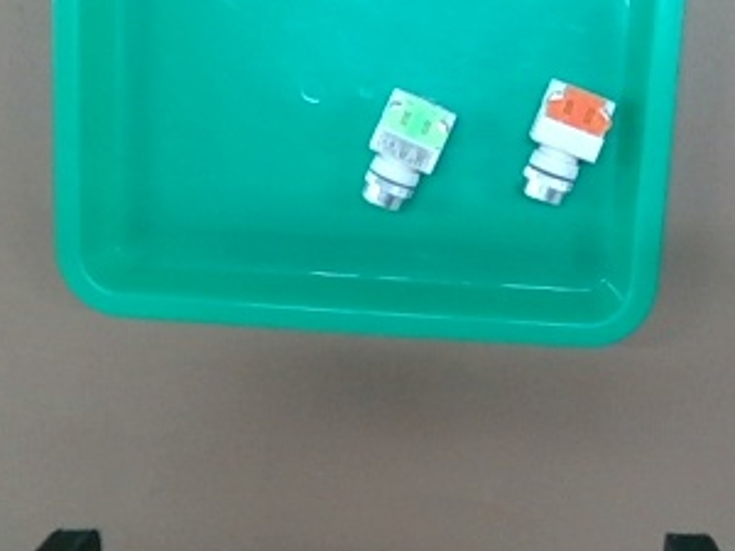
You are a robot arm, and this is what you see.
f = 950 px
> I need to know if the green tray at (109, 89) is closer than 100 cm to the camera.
Yes
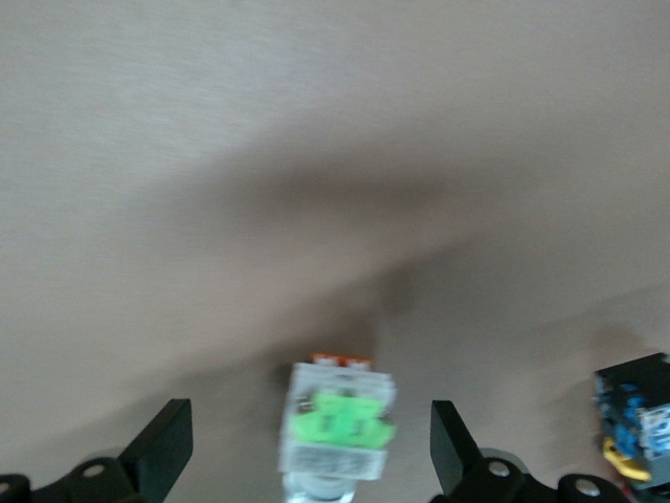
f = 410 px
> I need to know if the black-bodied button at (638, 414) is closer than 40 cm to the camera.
Yes
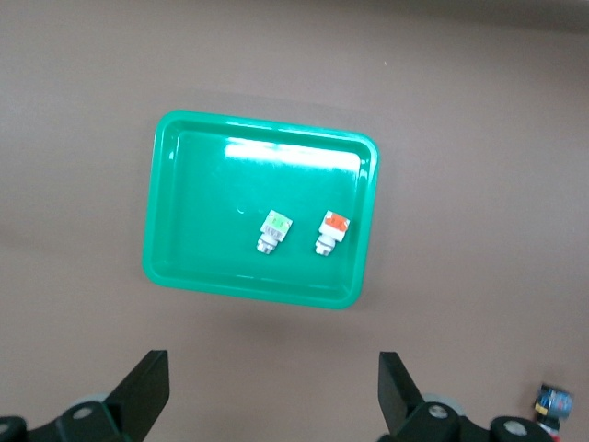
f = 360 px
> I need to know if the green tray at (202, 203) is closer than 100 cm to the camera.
Yes
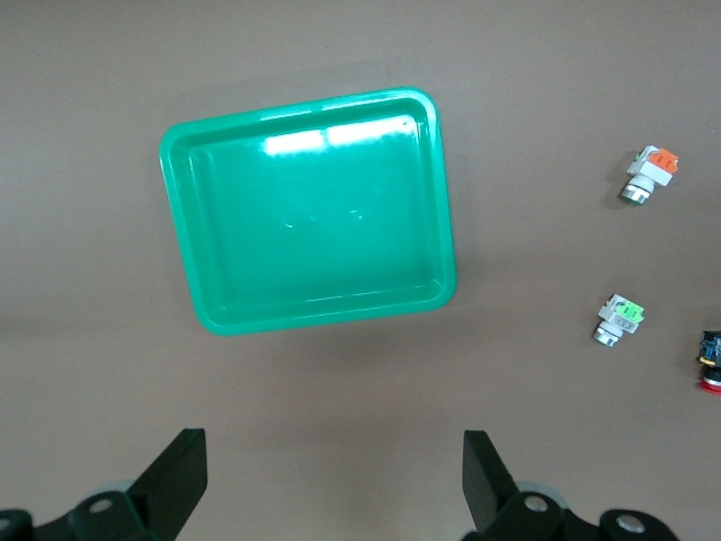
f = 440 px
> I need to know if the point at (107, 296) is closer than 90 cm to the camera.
Yes
